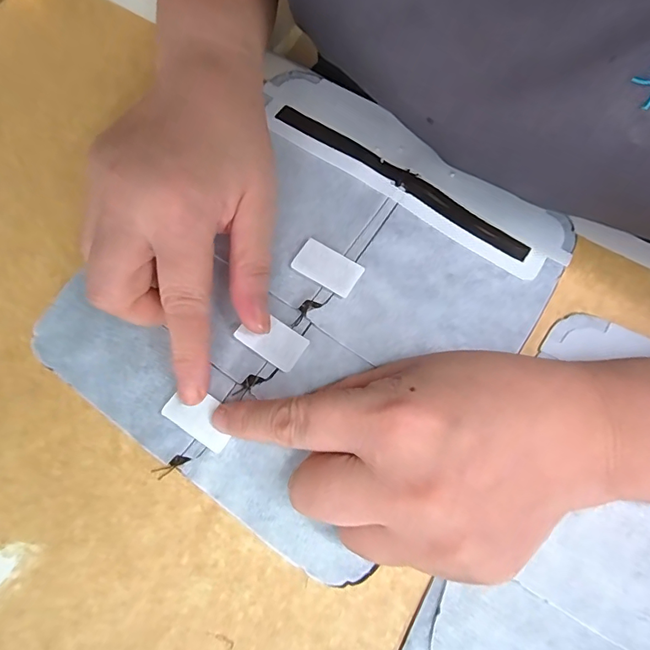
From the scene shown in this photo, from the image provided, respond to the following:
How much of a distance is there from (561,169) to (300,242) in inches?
4.73

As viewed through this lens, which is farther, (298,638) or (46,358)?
(46,358)

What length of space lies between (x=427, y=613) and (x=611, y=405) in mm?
108

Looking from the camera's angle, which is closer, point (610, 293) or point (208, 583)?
point (208, 583)

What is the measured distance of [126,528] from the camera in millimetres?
192

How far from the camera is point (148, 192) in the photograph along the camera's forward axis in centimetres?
17.4

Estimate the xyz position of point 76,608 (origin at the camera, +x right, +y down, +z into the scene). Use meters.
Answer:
(-0.101, 0.116, 0.181)

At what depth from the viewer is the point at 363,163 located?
0.794 ft

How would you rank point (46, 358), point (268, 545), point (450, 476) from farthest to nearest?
point (46, 358) > point (268, 545) > point (450, 476)

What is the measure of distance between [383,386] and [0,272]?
0.206 meters

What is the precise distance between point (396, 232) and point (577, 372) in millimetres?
108

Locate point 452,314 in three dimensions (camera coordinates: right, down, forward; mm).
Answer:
(63, -5, 220)

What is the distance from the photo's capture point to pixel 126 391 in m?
0.209

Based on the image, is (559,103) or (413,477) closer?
(413,477)

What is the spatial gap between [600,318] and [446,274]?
0.257 feet

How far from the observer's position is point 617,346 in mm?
212

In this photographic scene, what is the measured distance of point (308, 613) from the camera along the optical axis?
7.13 inches

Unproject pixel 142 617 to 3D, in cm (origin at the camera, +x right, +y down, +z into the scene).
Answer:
(-7.4, 11.9, 18.0)

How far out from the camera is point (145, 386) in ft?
0.686

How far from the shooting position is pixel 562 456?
15.5 centimetres

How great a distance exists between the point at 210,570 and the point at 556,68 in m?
0.239

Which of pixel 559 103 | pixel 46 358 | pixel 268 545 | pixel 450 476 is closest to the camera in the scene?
pixel 450 476

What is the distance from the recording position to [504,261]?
0.228m
